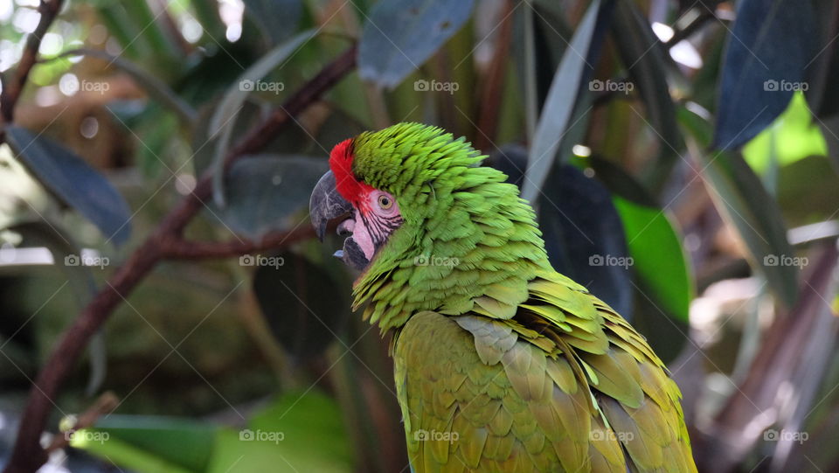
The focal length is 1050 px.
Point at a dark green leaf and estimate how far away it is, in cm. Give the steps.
Position in the image: (237, 102)
Edges: (212, 195), (307, 31)
Apparent span = sqrt((307 - 212)**2 + (195 - 31)**2) = 190 px
Physical span ~ 15.1 cm
Distance from the camera = focal length * physical span / apparent span = 1050 * 15.1 / 190 = 83.4 cm
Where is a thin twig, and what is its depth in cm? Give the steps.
Position in the image: (86, 419)
Edges: (47, 452), (115, 395)
Apparent span = sqrt((115 - 47)**2 + (452 - 395)**2) = 89 px
Physical span ~ 7.0 cm
Distance from the camera = focal length * physical span / apparent span = 1050 * 7.0 / 89 = 82.6 cm
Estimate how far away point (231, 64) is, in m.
1.019
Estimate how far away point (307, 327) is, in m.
0.920
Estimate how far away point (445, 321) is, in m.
0.641
